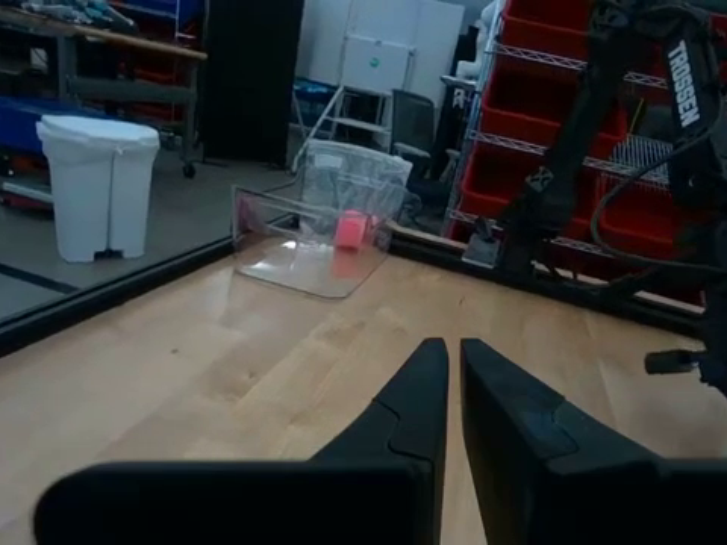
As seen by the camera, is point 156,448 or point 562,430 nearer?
point 562,430

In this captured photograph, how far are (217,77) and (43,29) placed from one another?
1.586 meters

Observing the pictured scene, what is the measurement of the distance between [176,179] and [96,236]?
165.9 cm

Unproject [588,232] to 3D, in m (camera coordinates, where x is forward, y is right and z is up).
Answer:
(1.879, 0.896, 0.160)

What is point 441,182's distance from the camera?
289.5 cm

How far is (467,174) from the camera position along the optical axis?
2010 mm

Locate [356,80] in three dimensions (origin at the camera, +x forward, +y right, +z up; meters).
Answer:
(4.888, -0.058, 1.894)

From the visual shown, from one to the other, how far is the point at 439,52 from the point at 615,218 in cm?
328.9

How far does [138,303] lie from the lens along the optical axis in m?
0.493

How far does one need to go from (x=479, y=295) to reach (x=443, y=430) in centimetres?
62.6

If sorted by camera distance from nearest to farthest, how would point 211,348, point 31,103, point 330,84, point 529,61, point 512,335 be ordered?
point 211,348 → point 512,335 → point 529,61 → point 31,103 → point 330,84

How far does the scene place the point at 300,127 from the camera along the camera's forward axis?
5.055m

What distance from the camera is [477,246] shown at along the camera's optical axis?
796mm

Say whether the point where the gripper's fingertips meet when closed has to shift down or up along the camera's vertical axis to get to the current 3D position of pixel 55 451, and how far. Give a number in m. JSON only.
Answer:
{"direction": "down", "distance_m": 0.087}

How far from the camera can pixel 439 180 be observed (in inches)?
117.18

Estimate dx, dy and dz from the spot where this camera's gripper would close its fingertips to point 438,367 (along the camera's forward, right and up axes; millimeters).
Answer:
(-21, -7, 3)

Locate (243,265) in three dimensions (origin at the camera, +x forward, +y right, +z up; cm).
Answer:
(62.3, -14.7, 0.8)

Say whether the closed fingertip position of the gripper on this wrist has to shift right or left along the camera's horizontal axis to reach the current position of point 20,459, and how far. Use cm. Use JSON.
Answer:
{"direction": "left", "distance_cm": 21.7}

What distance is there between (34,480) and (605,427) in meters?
0.321

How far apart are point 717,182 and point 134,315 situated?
0.545 m

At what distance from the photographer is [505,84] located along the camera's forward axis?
1.925m

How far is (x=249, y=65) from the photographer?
4489 mm

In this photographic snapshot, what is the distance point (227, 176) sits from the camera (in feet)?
14.315

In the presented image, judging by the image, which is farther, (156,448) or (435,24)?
(435,24)

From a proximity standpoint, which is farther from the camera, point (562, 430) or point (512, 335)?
point (512, 335)

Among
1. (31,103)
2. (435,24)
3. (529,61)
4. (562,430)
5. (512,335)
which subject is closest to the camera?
(562,430)

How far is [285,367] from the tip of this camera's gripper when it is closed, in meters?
0.340
